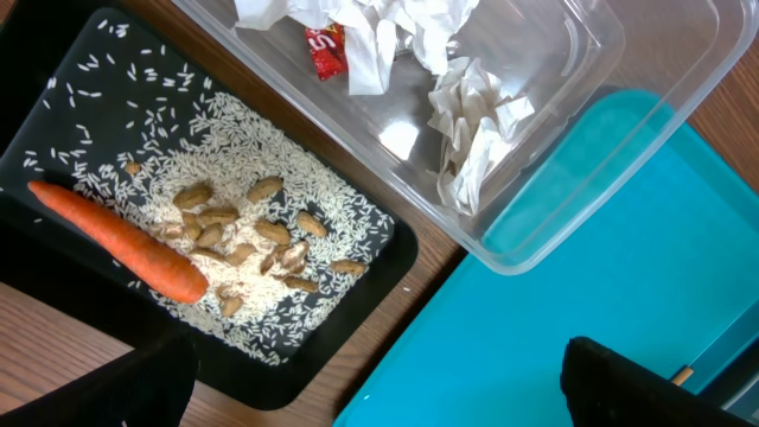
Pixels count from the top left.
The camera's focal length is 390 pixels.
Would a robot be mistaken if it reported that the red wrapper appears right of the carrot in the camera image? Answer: no
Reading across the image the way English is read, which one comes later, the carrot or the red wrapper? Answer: the red wrapper
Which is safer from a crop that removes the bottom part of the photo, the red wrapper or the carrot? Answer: the red wrapper
